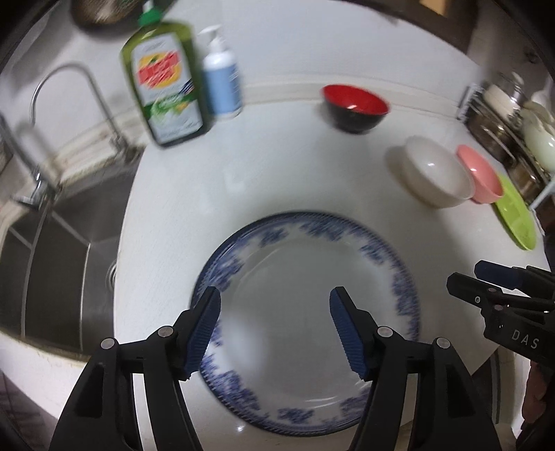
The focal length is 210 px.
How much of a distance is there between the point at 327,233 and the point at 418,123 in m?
0.435

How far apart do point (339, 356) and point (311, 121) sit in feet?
1.205

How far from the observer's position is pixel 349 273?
0.201 metres

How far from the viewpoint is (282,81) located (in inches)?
14.08

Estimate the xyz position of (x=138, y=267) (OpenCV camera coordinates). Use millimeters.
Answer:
(-159, 38, 209)

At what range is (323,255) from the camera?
211 mm

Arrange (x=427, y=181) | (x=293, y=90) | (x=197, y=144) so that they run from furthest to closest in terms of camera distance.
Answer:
(x=293, y=90) → (x=197, y=144) → (x=427, y=181)

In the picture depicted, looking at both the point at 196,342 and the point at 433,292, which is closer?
the point at 196,342

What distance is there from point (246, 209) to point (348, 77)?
396 millimetres

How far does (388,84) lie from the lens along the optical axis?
37.4cm

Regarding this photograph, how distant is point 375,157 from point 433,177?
4.46 inches

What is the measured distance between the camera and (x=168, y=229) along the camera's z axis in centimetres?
23.5

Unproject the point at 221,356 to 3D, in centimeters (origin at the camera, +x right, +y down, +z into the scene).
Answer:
(-4.8, 10.7, 16.3)

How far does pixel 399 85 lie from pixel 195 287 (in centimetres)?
61.2

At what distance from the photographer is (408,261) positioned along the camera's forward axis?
20.8cm

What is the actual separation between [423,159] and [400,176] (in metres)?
0.062

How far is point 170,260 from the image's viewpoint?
21.4 centimetres

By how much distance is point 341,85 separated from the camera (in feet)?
1.024

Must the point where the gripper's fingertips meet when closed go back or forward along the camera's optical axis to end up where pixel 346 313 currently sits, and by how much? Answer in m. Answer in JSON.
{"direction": "back", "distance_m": 0.045}

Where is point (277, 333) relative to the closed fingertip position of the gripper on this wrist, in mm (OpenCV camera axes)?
(2, 52, 44)

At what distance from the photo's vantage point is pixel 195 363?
6.9 centimetres

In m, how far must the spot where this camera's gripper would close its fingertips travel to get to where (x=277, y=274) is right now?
0.072

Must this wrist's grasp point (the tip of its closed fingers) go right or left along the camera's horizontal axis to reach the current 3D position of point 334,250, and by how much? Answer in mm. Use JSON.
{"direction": "right", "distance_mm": 61}

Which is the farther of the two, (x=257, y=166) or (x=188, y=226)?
(x=257, y=166)

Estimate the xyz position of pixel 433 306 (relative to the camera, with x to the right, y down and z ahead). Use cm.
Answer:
(17.5, 7.9, 17.8)

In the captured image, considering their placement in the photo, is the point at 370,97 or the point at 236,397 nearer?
the point at 236,397

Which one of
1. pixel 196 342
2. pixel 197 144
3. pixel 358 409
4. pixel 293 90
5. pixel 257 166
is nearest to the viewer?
pixel 196 342
